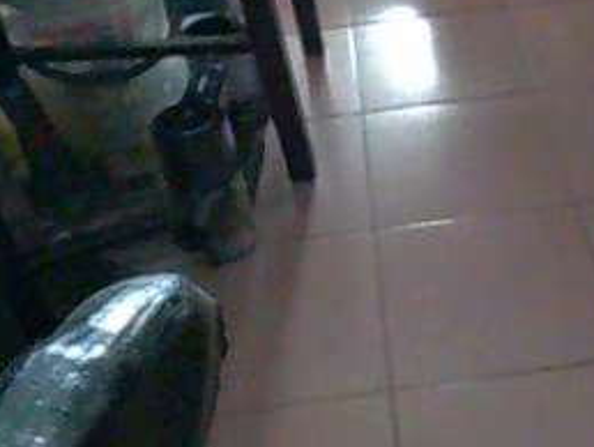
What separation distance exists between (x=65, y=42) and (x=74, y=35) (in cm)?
1.5

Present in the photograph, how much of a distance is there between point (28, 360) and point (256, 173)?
4.161 feet

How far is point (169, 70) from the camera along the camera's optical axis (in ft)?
4.547

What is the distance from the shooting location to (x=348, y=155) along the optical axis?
1381mm

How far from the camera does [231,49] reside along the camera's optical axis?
120.6cm

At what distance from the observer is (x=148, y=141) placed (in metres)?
1.405

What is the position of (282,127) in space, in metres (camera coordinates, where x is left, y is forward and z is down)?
(0.017, 1.284, -0.128)

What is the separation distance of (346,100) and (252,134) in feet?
0.686

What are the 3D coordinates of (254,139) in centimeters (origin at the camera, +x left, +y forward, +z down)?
(5.6, 135.3, -11.8)

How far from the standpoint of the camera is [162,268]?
4.157ft

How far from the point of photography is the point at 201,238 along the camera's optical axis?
3.966ft

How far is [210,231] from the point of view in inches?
47.42

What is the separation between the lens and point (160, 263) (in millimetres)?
1279

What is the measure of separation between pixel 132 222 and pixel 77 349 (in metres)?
1.234

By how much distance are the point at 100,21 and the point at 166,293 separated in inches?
49.18

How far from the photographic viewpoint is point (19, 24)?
1.271m

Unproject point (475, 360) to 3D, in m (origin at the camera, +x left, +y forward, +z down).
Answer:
(-0.204, 1.050, 0.157)
